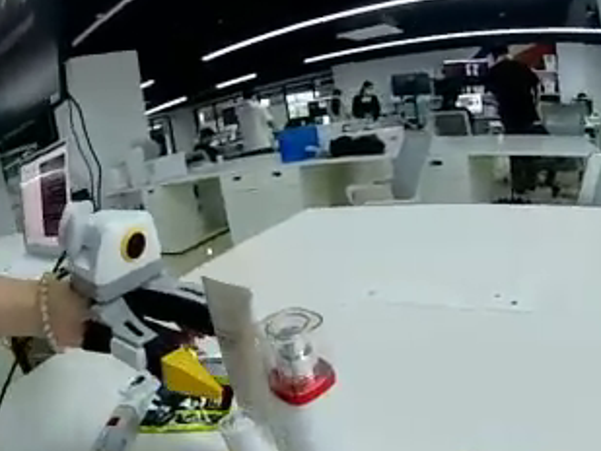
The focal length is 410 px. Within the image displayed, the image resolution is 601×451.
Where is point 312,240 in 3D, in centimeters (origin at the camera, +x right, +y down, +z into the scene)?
(2.9, 3.6, 102.1)

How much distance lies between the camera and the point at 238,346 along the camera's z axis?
0.282m

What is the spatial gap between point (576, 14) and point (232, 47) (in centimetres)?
490.4

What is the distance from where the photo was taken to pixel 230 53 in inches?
219.68

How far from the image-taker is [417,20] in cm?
519.7

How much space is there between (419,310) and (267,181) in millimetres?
2567

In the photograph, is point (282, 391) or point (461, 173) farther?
point (461, 173)

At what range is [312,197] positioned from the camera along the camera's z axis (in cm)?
302.6

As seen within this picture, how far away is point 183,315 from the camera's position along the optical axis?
1.114 ft

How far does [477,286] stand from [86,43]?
5.230m

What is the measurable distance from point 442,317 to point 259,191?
267.1cm

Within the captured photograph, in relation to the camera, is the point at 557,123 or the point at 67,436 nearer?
the point at 67,436

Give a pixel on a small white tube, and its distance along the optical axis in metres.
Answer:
(121, 418), 0.400 metres

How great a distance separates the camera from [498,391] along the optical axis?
36.2 centimetres

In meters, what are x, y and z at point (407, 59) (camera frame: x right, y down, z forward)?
(1.450, -2.424, 5.430)

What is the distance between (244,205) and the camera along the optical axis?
10.674 ft

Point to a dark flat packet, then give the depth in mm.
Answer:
[189,409], 438 mm

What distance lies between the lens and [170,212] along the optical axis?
3904mm

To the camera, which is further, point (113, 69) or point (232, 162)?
point (113, 69)
